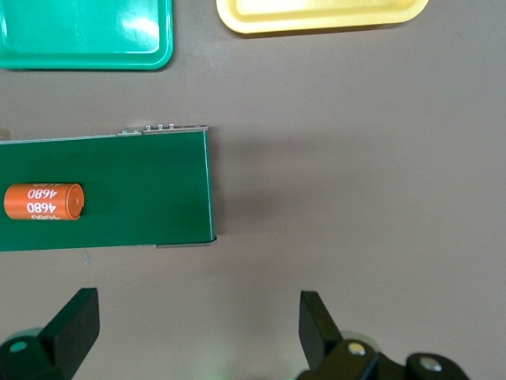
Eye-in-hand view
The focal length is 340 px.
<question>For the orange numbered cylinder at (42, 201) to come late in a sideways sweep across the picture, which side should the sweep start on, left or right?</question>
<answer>Right</answer>
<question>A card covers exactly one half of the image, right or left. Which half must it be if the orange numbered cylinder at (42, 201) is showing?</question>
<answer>Right</answer>
